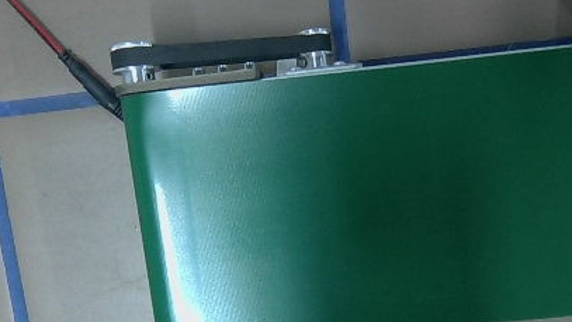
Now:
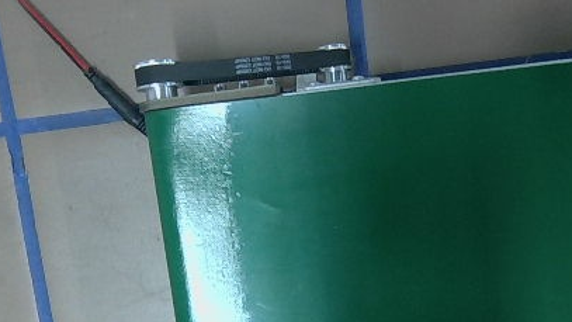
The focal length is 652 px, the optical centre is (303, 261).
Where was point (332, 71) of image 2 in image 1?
[313, 56]
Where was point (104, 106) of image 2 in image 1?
[79, 90]
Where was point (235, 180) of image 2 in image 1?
[214, 167]
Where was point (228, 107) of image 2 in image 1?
[206, 91]
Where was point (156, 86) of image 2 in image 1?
[133, 69]
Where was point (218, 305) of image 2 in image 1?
[196, 294]
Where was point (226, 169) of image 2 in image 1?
[205, 156]
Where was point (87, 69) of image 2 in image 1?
[62, 52]
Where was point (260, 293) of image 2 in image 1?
[240, 281]
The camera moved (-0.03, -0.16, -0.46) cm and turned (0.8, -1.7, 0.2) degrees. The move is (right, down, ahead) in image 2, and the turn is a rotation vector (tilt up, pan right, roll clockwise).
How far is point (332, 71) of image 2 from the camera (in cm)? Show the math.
In image 1: (313, 56)
Lens distortion: small
Corrected for the turn = (313, 56) rotated by (-0.8, 1.7, -0.2) degrees = (332, 66)
Parallax in y = 66 - 71 = -5 px, too small to triangulate
Depth ≈ 38.2 cm
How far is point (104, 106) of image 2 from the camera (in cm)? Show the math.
In image 1: (79, 90)
Lens distortion: small
Corrected for the turn = (79, 90) rotated by (-0.8, 1.7, -0.2) degrees = (101, 102)
Parallax in y = 102 - 106 = -4 px, too small to triangulate
Depth ≈ 43.5 cm
